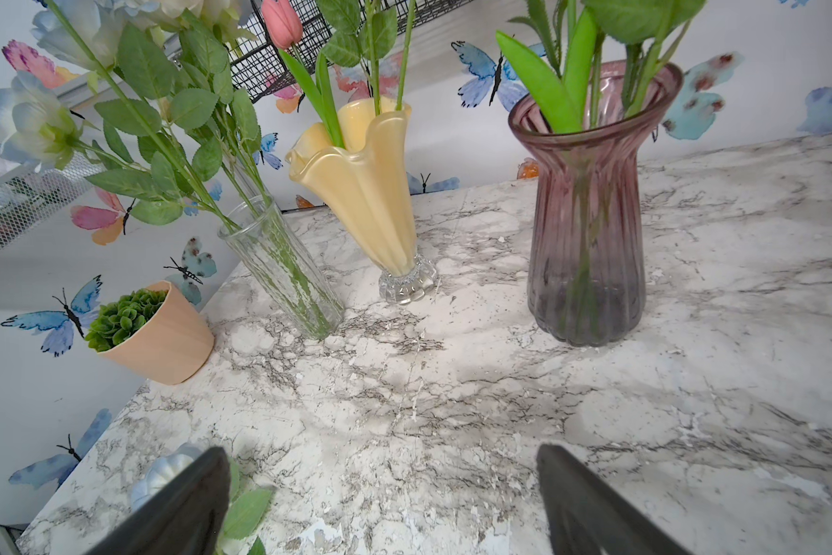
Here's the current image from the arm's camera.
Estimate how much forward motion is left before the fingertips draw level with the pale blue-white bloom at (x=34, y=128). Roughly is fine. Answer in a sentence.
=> Projected onto the approach axis, the distance from the fingertips to the pale blue-white bloom at (x=34, y=128) comes to 11 inches.
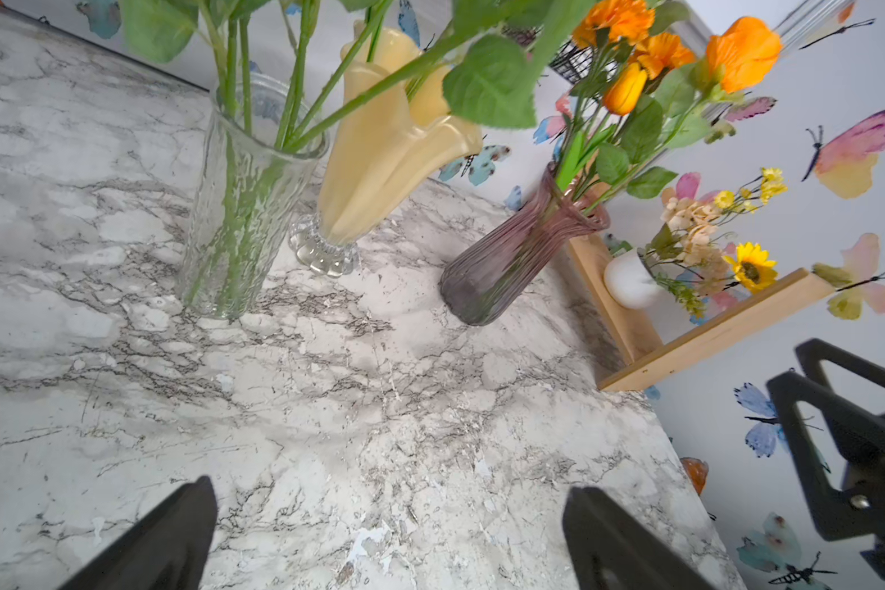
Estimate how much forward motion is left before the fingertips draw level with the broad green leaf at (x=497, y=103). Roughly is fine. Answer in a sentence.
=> Projected onto the approach axis, the distance from the fingertips to the broad green leaf at (x=497, y=103) comes to 4 inches.
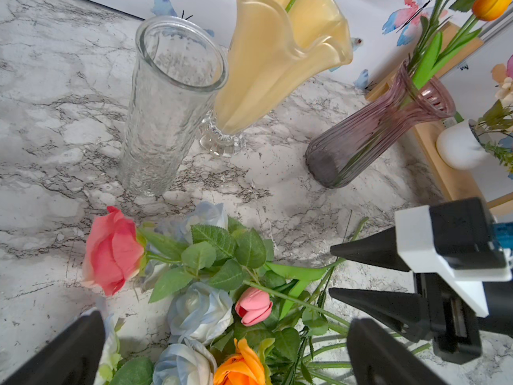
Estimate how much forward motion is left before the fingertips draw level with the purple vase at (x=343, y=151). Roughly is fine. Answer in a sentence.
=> Projected onto the approach axis, the distance from the fingertips to the purple vase at (x=343, y=151) comes to 13 inches.
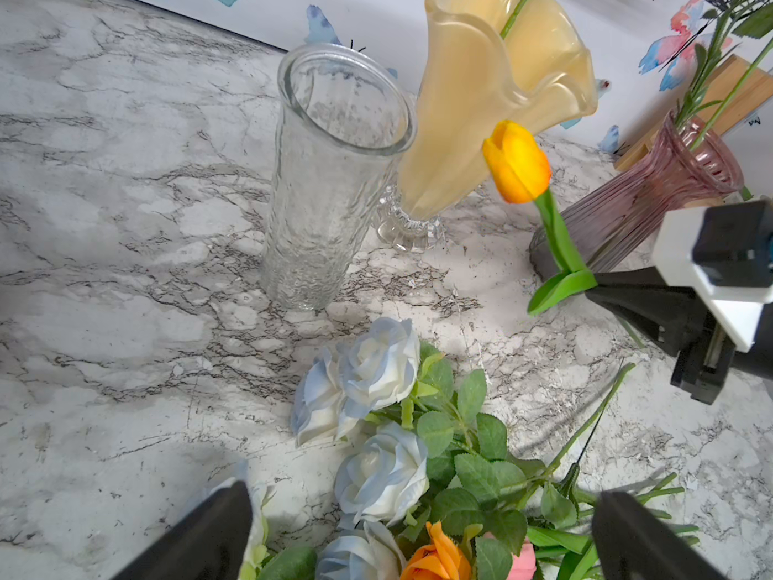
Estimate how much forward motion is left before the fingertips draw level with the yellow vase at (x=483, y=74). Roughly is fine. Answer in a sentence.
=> Projected onto the approach axis, the distance from the fingertips to the yellow vase at (x=483, y=74) comes to 8 inches.
